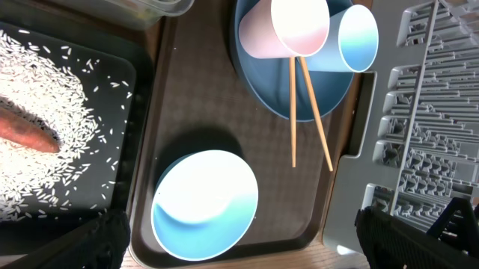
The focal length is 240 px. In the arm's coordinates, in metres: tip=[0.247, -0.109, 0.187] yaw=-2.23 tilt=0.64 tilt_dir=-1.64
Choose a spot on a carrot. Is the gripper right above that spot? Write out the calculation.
Carrot: pixel (19, 131)
Going straight down, the gripper lands at: (145, 148)
Offset right in the image ≈ -0.096 m
Offset up in the image ≈ 0.024 m
Image right, in the arm's axes = (cos(yaw), sin(yaw)) = (cos(-2.23), sin(-2.23)) = (-0.612, -0.790)
Image up, in the arm's axes = (-sin(yaw), cos(yaw)) = (0.790, -0.612)
Move = offset right × image right + offset up × image up = -0.096 × (-0.612, -0.790) + 0.024 × (0.790, -0.612) = (0.078, 0.061) m
New position = tip + move = (0.247, -0.109) + (0.078, 0.061) = (0.325, -0.048) m
Length of the move = √(0.078² + 0.061²) = 0.099 m
Lined up (within 0.02 m)? 0.099 ≥ 0.02, so no
